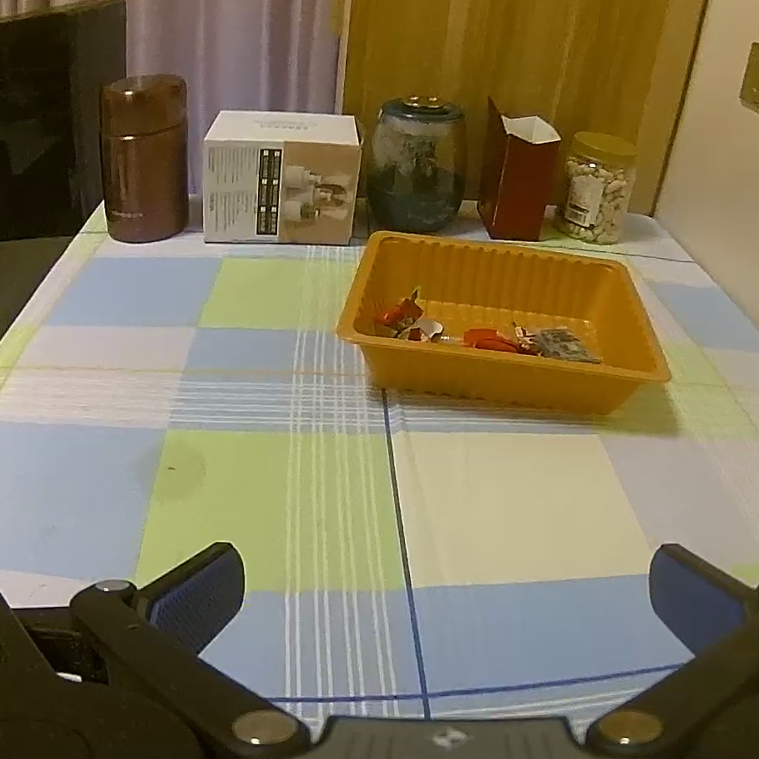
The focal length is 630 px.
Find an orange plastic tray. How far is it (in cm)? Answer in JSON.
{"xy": [475, 285], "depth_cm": 66.2}
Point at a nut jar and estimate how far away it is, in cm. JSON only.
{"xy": [600, 164], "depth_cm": 78.6}
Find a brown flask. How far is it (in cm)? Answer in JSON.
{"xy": [141, 108], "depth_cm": 60.6}
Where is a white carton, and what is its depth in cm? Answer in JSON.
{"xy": [280, 175], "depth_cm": 68.1}
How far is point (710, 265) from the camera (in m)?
0.832
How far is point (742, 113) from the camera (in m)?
0.721
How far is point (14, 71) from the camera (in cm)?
68.9
